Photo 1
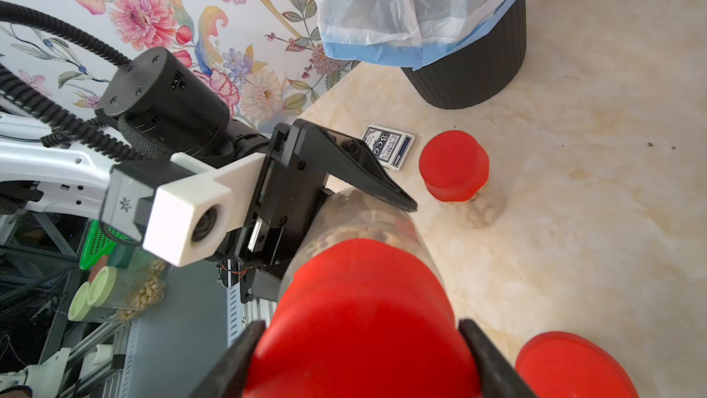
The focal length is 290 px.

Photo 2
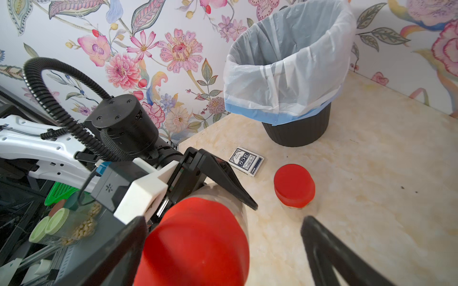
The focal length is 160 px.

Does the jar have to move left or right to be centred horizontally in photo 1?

Left

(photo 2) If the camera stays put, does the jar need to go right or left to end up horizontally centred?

Right

